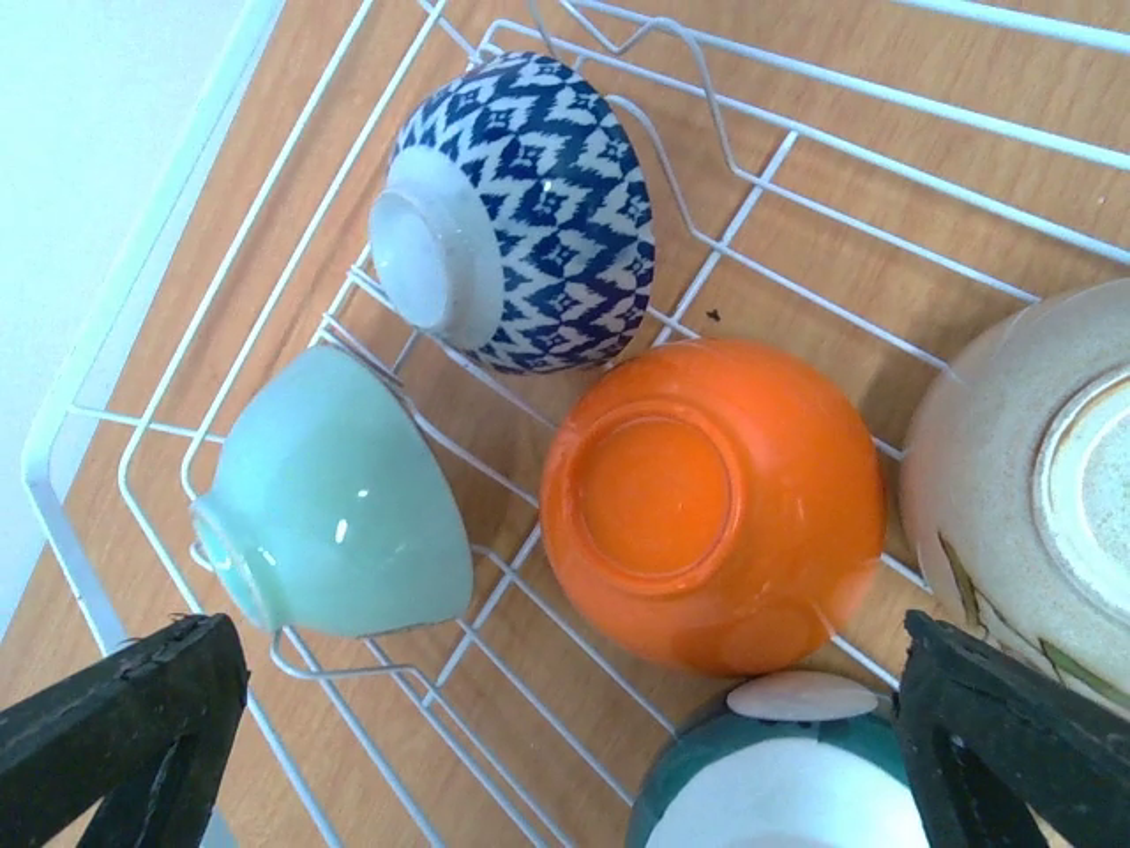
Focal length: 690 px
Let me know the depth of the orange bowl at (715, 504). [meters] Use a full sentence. Seen from the camera, the orange bowl at (715, 504) lies at a depth of 0.188 meters.
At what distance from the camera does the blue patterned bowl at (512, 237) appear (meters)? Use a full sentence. Looking through the camera, the blue patterned bowl at (512, 237) is about 0.208 meters away.
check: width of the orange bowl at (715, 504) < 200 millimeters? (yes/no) yes
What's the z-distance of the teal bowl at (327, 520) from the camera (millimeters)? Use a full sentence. From where the picture was taken, the teal bowl at (327, 520) is about 222 millimeters away.
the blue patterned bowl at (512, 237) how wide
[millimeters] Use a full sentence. The real width of the blue patterned bowl at (512, 237) is roughly 93 millimeters.
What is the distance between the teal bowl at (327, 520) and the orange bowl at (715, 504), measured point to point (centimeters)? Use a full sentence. A straight line from the teal bowl at (327, 520) to the orange bowl at (715, 504) would be 12.2 centimeters long.
